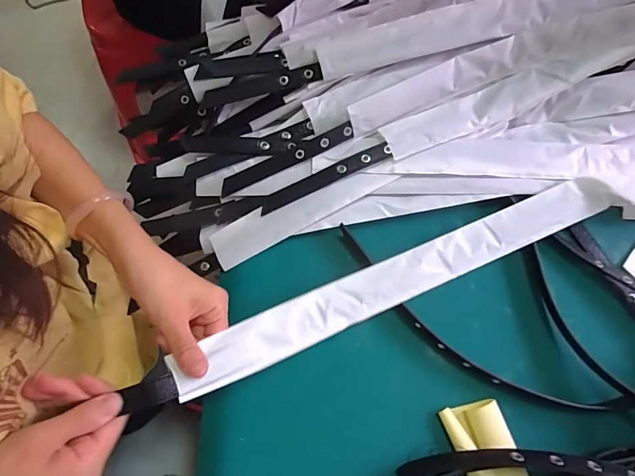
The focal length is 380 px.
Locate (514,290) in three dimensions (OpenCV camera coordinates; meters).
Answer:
(0.210, 0.056, 0.427)

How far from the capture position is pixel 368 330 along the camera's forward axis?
0.396 m

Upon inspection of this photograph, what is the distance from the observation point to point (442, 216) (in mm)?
439

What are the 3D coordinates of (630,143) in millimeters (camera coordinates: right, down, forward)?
(366, -111, 479)

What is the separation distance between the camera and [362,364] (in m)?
0.390

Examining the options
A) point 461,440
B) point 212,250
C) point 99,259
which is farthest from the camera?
point 99,259

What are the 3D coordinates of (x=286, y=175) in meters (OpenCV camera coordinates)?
(-0.036, -0.069, 0.415)

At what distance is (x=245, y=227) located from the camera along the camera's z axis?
0.411m

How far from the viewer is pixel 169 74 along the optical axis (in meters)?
0.500

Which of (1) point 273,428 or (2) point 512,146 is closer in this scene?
(1) point 273,428

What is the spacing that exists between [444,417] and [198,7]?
78.6cm

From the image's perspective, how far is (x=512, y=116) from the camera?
1.488 feet

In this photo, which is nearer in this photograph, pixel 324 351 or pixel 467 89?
pixel 324 351

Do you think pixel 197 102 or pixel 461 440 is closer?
pixel 461 440

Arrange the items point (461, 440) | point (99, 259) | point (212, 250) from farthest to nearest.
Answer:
1. point (99, 259)
2. point (212, 250)
3. point (461, 440)

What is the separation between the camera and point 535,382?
399 mm

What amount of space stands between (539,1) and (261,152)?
1.172ft

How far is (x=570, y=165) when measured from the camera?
1.506 ft

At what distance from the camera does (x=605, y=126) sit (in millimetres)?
476

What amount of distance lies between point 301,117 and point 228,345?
10.56 inches

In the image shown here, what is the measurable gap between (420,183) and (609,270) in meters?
0.222

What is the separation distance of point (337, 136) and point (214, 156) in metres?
0.139

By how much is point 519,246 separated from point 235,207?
0.315m
